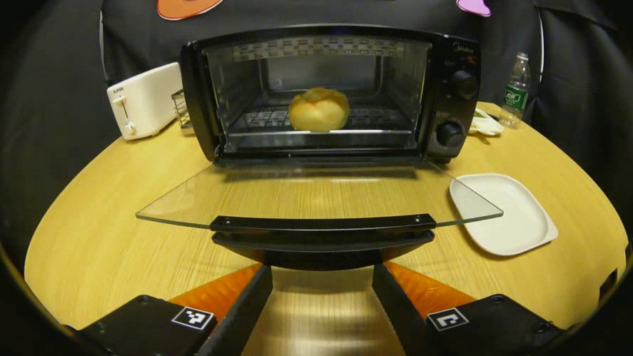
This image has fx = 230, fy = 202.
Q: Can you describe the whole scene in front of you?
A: A black countertop oven with its glass door lowered sits on a light wooden table, with a round, yellowish-brown item inside. A white toaster is to the left, and a white plate and a plastic bottle are to the right. Dark fabric hangs behind the table, and black and orange gripper fingers show at the bottom.
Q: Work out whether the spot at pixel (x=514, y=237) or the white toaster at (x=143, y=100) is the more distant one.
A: The white toaster at (x=143, y=100)
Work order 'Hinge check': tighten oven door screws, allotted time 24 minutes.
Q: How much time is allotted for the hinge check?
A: 24 minutes
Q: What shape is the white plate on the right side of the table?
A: It is roughly rectangular with rounded corners.
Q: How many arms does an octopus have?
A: An octopus has eight arms.
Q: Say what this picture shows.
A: It shows a gripper's view of an open black countertop oven on a wooden table, with a round yellowish-brown item inside.
